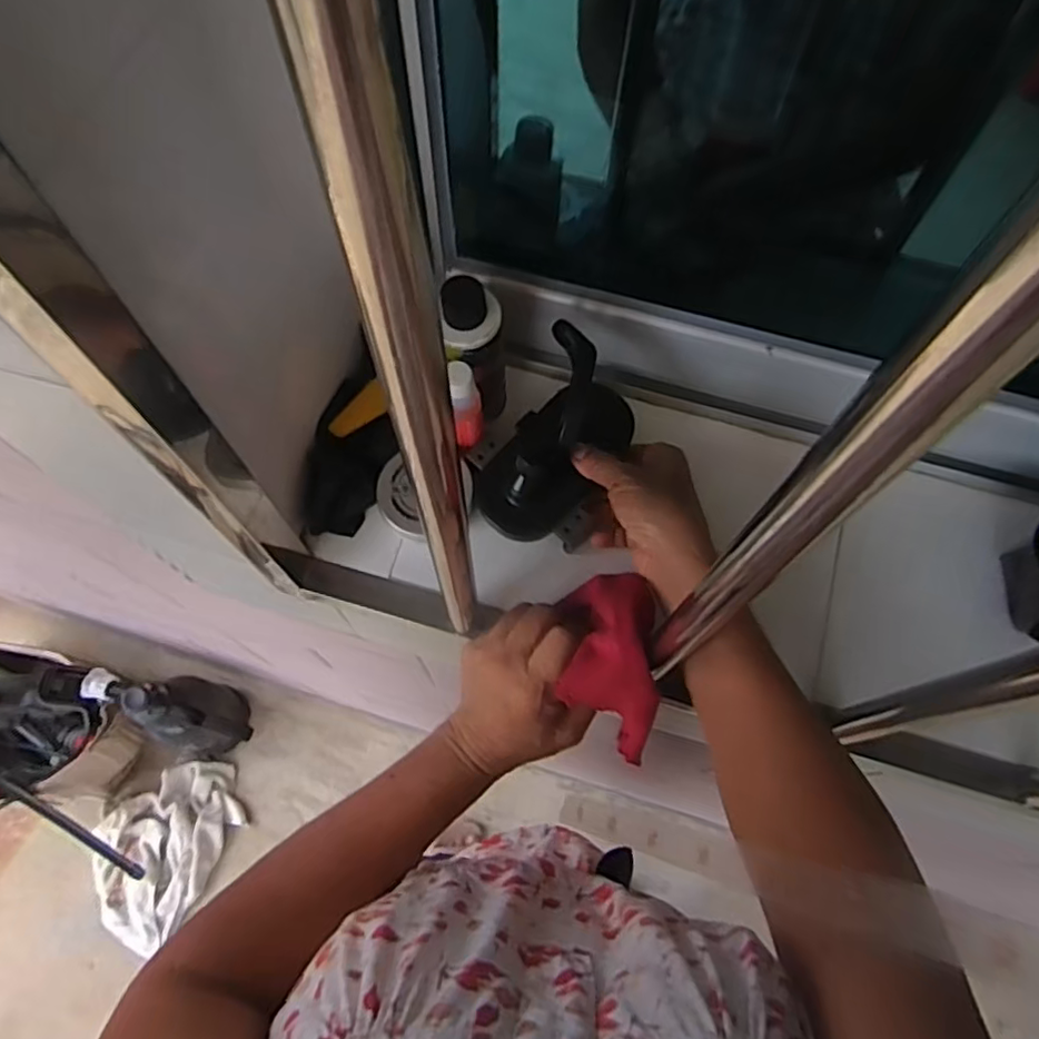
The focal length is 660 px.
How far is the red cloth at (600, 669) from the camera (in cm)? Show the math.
Opposite edges: (631, 573), (631, 764)
Actual size ~ 11.6 cm
Size in pixels = 764 - 573 = 191 px
Distance from the camera = focal length * actual size / size in pixels = 660 * 11.6 / 191 = 40.1 cm
